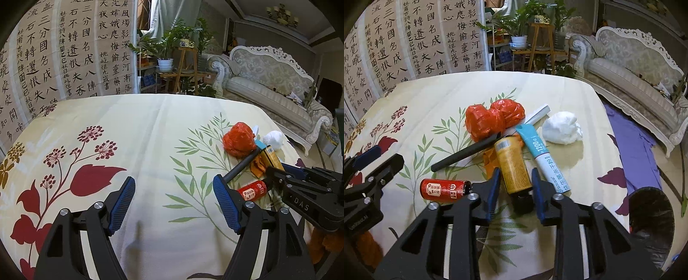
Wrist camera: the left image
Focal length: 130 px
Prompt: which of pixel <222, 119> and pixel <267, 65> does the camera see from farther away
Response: pixel <267, 65>

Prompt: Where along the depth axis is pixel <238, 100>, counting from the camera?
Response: 145 centimetres

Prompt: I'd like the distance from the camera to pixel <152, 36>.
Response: 98 centimetres

